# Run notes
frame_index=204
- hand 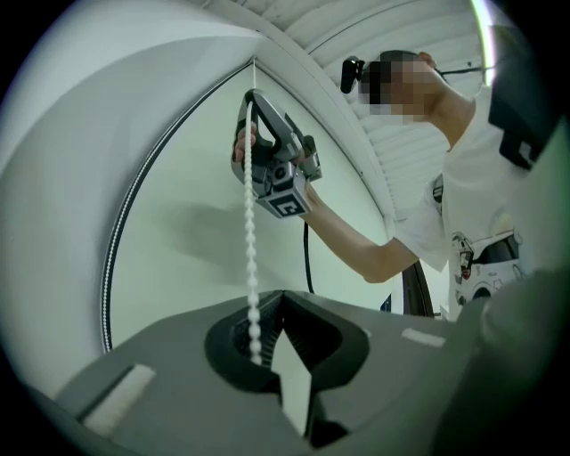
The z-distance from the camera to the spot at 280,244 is 0.361 meters.
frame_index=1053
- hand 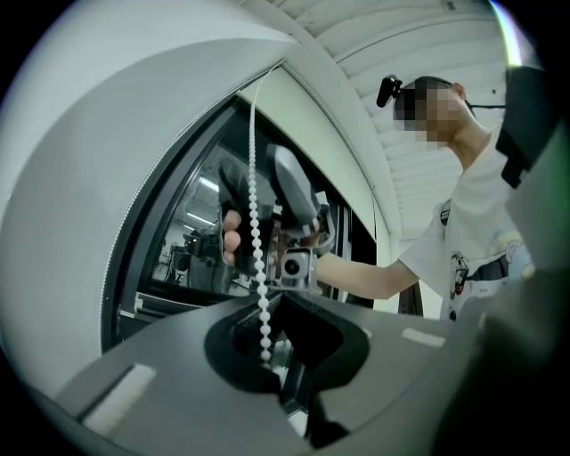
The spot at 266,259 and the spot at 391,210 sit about 2.627 meters from each other.
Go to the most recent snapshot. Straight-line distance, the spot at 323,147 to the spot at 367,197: 0.884 meters.
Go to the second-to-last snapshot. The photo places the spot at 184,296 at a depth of 0.187 meters.
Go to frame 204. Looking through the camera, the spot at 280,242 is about 0.361 meters away.
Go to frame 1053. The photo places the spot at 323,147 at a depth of 0.705 meters.
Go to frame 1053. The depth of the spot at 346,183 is 0.854 meters.
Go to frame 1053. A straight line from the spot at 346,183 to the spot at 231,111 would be 0.795 meters long.
